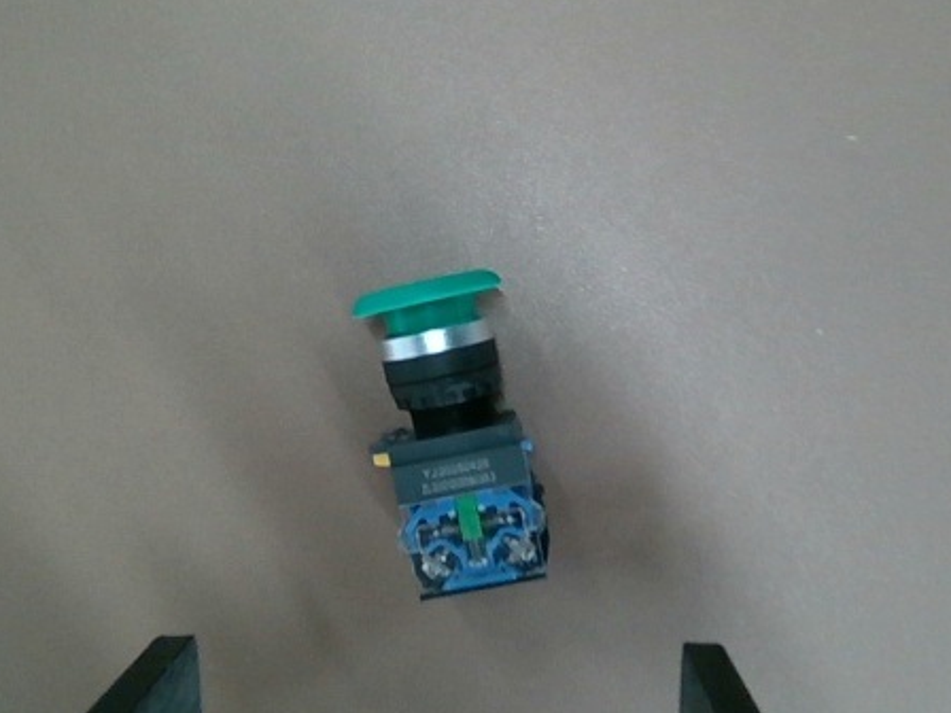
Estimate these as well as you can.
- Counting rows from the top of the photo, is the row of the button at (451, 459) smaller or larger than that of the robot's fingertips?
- smaller
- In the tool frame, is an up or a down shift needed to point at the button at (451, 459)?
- up
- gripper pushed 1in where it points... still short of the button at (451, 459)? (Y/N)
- Y
